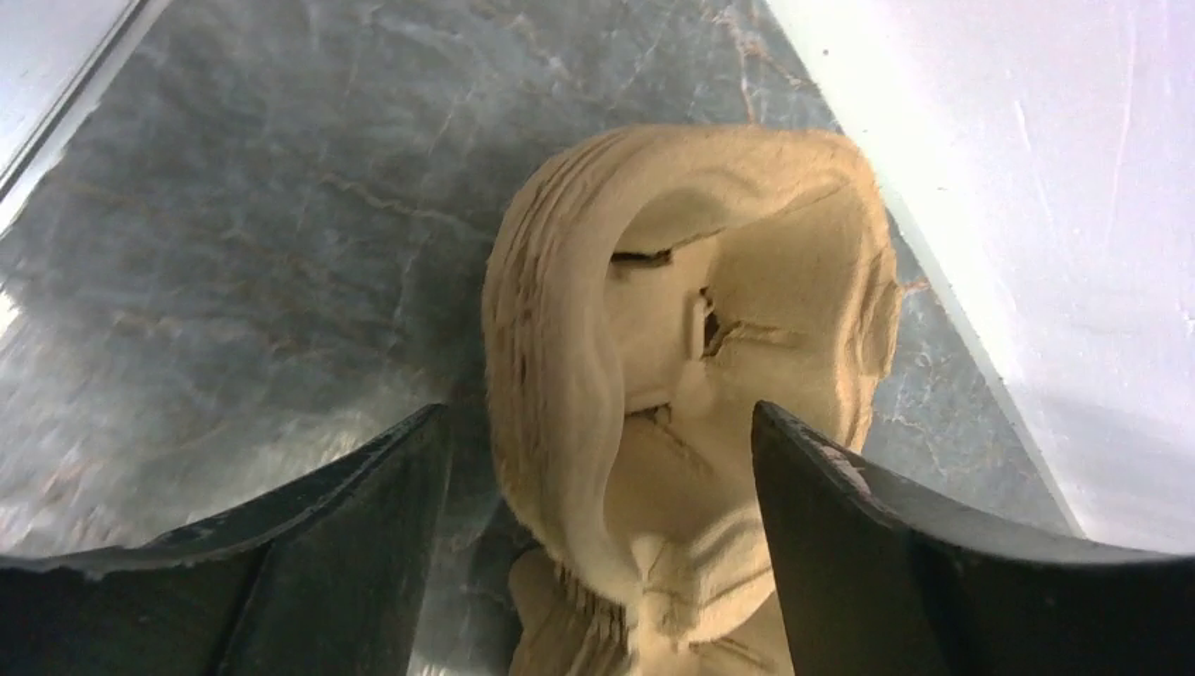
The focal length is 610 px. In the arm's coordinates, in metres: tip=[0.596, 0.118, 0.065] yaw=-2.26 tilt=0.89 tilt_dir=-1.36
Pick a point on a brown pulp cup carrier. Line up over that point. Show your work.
Brown pulp cup carrier: pixel (691, 296)
Where the gripper would land: (506, 373)
Gap right in the image ≈ 0.043 m
Gap up in the image ≈ 0.024 m
Image right, in the arm's axes = (cos(yaw), sin(yaw)) = (cos(-2.26), sin(-2.26)) = (-0.636, -0.772)
Image up, in the arm's axes = (-sin(yaw), cos(yaw)) = (0.772, -0.636)
Move = gap right × image right + gap up × image up = 0.043 × (-0.636, -0.772) + 0.024 × (0.772, -0.636) = (-0.009, -0.048) m
Target = tip + move = (0.596, 0.118) + (-0.009, -0.048) = (0.587, 0.070) m
Length of the move = √((-0.009)² + (-0.048)²) = 0.049 m
Lined up before the move (within 0.02 m)? 0.049 ≥ 0.02, so no
